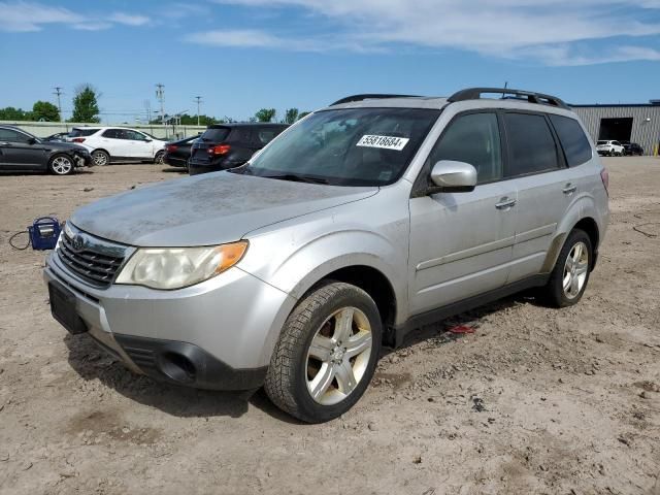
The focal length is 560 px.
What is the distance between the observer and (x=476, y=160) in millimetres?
3857

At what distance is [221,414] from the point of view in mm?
3107

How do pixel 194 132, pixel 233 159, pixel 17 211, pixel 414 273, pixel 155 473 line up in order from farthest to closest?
pixel 194 132, pixel 233 159, pixel 17 211, pixel 414 273, pixel 155 473

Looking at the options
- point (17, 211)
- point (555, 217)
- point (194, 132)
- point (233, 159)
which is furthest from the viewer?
point (194, 132)

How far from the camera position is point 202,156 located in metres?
12.4

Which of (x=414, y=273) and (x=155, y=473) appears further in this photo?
(x=414, y=273)

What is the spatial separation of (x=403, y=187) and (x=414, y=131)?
0.51 m

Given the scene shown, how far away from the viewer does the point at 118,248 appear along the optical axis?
106 inches

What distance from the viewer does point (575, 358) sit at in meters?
3.97

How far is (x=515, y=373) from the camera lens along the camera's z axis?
3693 millimetres

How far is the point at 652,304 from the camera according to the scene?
205 inches

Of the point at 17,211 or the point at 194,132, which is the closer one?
the point at 17,211

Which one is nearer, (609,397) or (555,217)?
(609,397)

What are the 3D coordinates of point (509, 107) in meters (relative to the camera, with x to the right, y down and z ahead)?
(1.38, -1.07, 4.30)

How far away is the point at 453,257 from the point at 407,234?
0.49 meters

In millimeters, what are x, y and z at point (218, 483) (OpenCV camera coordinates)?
(-503, 1058, 2525)

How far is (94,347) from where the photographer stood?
3.92m

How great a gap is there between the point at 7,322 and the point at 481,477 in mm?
3684

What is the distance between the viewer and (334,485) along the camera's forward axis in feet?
8.29

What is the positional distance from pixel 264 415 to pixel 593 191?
3.53 metres

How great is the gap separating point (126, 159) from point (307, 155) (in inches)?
748

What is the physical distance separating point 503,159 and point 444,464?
2.28 meters

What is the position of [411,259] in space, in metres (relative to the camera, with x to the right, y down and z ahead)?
(0.48, 0.07, 3.31)
